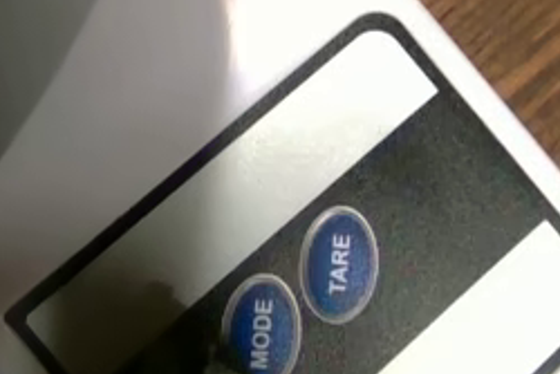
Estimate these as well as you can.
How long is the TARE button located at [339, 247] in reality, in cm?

1.6

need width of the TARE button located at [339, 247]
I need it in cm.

1.1

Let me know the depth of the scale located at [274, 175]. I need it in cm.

10.1

